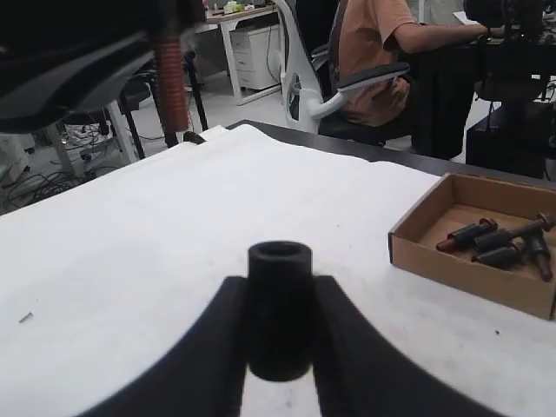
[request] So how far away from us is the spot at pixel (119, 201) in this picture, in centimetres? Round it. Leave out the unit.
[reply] 67
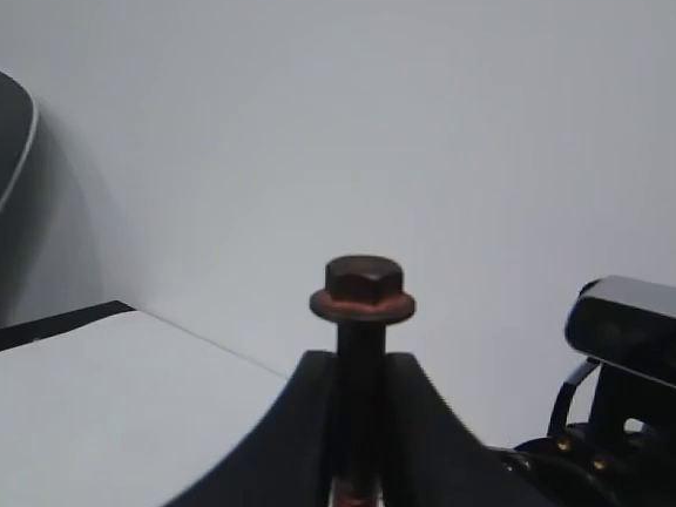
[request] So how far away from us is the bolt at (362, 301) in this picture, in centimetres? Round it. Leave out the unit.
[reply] 9
